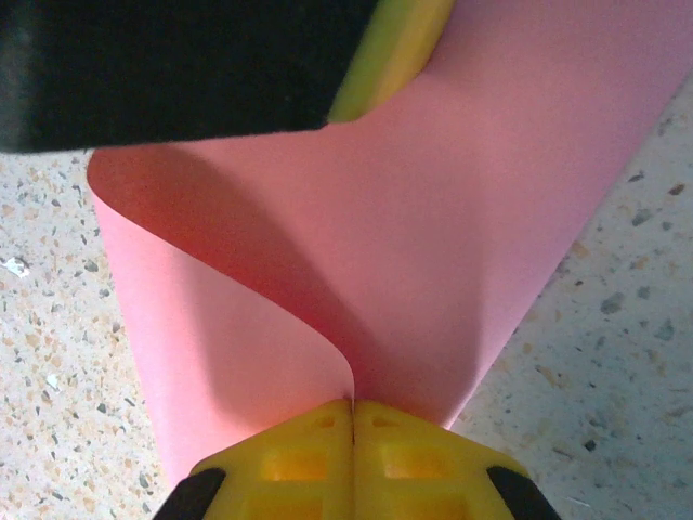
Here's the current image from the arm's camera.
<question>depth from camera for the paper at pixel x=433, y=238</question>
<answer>86 mm</answer>
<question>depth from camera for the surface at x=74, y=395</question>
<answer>121 mm</answer>
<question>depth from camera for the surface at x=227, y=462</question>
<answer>66 mm</answer>
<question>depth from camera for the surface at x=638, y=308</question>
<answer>77 mm</answer>
